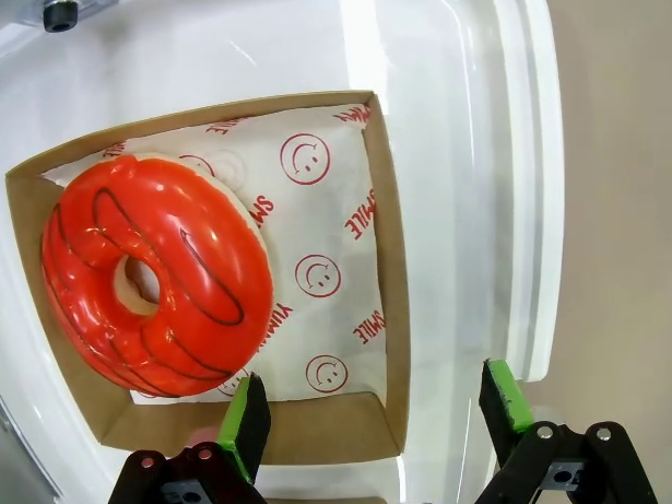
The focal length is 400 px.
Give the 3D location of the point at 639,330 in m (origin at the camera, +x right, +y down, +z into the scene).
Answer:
(0.163, 0.041, 0.165)

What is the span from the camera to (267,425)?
13.4 centimetres

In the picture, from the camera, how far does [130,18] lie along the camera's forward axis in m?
0.115

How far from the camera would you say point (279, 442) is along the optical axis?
155 mm

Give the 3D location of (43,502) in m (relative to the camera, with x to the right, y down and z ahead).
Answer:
(-0.206, 0.173, 0.179)

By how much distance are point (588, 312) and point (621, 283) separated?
0.074ft

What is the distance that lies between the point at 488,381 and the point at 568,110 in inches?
4.33

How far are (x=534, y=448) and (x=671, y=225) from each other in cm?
14.8

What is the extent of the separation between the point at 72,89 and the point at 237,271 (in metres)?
0.109

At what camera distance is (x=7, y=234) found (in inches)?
5.96

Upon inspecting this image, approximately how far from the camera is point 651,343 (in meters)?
0.168

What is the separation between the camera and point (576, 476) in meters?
0.082

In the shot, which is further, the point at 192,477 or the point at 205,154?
the point at 205,154

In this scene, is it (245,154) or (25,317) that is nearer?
(245,154)

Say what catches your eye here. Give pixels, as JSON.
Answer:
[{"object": "red donut", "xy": [155, 278]}]

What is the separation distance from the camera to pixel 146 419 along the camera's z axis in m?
0.167

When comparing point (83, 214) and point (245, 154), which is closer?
point (83, 214)

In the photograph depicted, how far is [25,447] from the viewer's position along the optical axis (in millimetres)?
177
